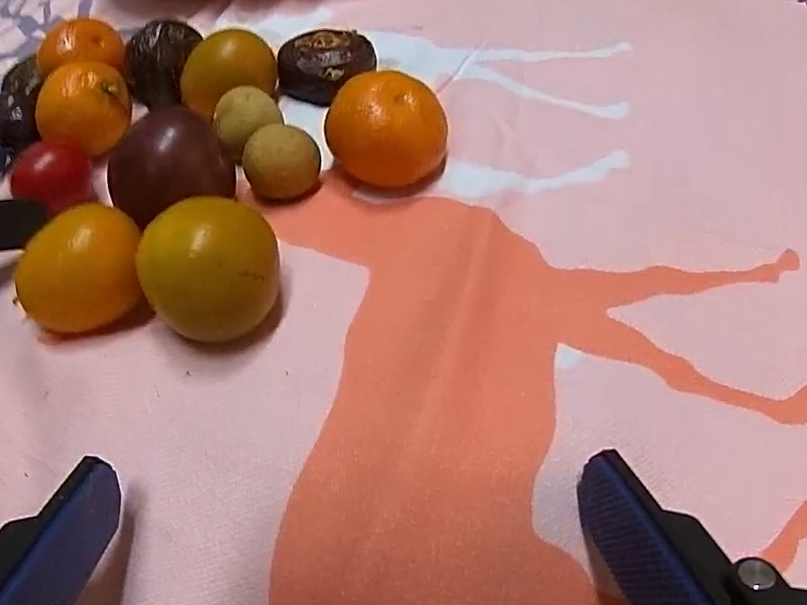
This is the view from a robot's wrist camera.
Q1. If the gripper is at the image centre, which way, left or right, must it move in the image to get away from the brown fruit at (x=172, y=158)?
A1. Right.

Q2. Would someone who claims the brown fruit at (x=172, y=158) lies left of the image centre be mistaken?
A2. No.

